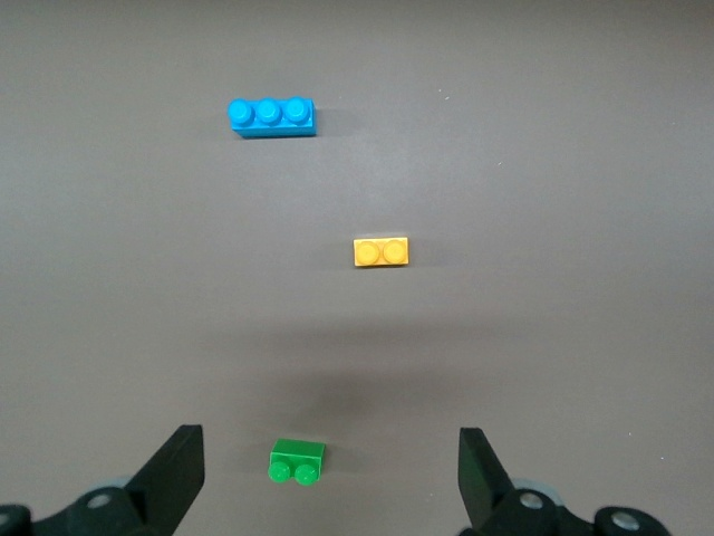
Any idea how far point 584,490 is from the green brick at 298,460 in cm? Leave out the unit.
37.6

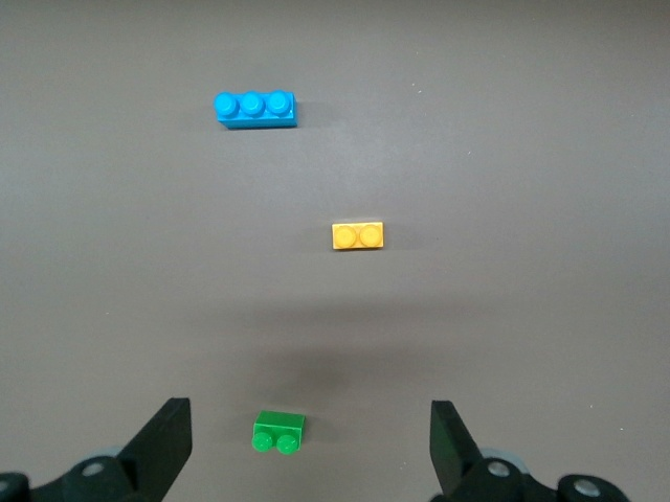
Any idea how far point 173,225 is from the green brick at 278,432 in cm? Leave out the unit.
30.7

